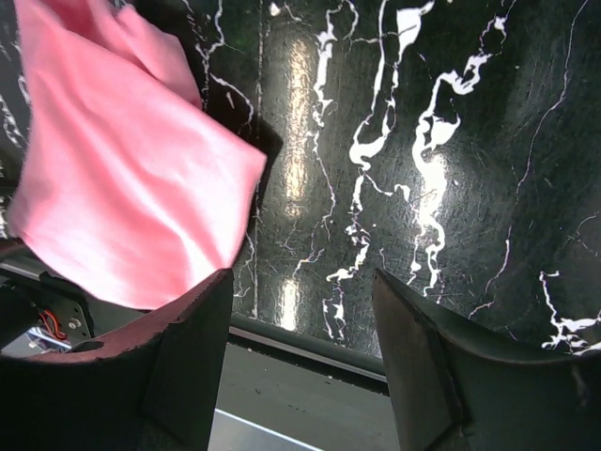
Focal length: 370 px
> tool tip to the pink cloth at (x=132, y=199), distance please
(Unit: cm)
16.8 cm.
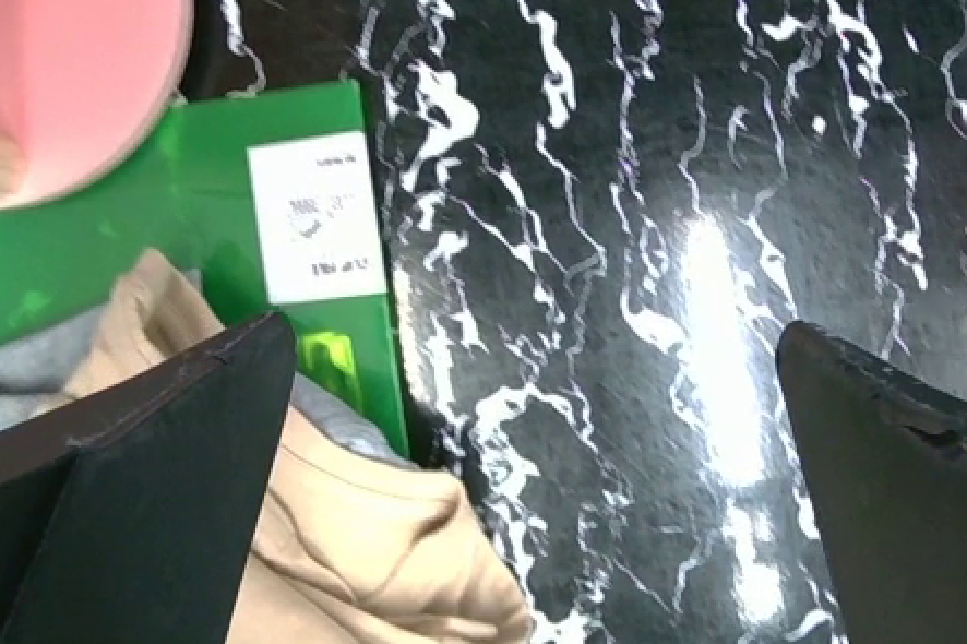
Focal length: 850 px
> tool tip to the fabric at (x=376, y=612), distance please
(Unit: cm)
24.8 cm.
